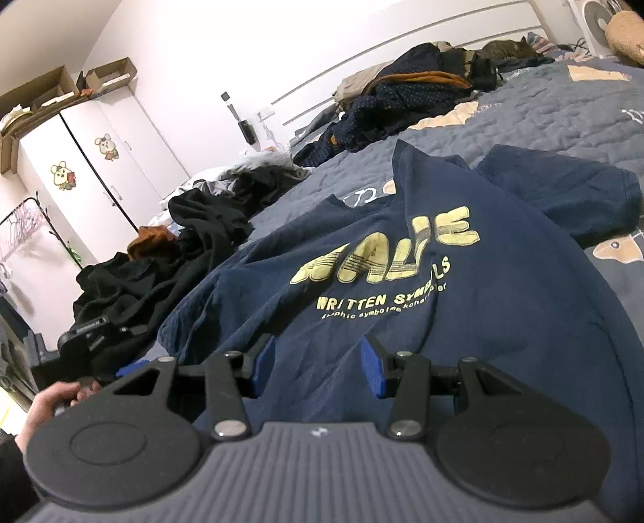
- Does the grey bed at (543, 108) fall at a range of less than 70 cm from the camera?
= yes
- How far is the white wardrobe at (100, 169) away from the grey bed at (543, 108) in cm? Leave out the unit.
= 251.6
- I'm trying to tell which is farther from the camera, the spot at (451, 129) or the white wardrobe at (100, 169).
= white wardrobe at (100, 169)
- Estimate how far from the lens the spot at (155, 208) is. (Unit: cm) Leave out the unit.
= 213.2
